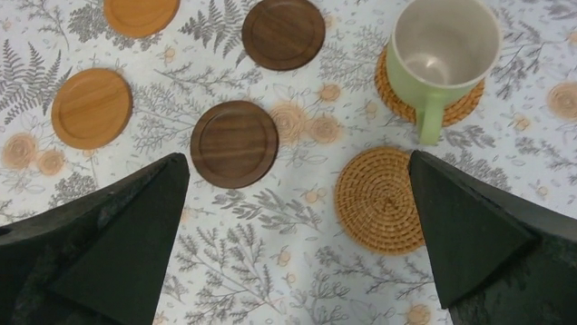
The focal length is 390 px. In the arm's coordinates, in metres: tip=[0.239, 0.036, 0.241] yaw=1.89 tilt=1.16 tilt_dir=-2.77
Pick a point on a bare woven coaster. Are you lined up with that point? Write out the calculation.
Bare woven coaster: at (375, 206)
Spot straight below the gripper: (327, 199)
Offset right in the picture ~ 0.044 m
Offset up in the picture ~ -0.007 m
Picture right, in the arm's axes = (cos(yaw), sin(yaw)) = (cos(1.89), sin(1.89)) = (-0.314, 0.949)
Picture up, in the arm's axes = (-sin(yaw), cos(yaw)) = (-0.949, -0.314)
Move = offset right * picture right + offset up * picture up = 0.044 * (-0.314, 0.949) + (-0.007) * (-0.949, -0.314) = (-0.007, 0.044) m
Target = tip + move = (0.239, 0.036) + (-0.007, 0.044) = (0.232, 0.080) m
Distance to move = sqrt((-0.007)**2 + 0.044**2) = 0.045 m
Lined up (within 0.02 m)? 0.045 >= 0.02, so no
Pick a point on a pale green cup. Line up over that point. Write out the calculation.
Pale green cup: at (444, 44)
Spot straight below the gripper: (327, 199)
Offset right in the picture ~ 0.112 m
Offset up in the picture ~ 0.136 m
Picture right, in the arm's axes = (cos(yaw), sin(yaw)) = (cos(1.89), sin(1.89)) = (-0.314, 0.949)
Picture up, in the arm's axes = (-sin(yaw), cos(yaw)) = (-0.949, -0.314)
Move = offset right * picture right + offset up * picture up = 0.112 * (-0.314, 0.949) + 0.136 * (-0.949, -0.314) = (-0.164, 0.064) m
Target = tip + move = (0.239, 0.036) + (-0.164, 0.064) = (0.075, 0.100) m
Distance to move = sqrt((-0.164)**2 + 0.064**2) = 0.176 m
Lined up already (within 0.02 m)? 0.176 >= 0.02, so no
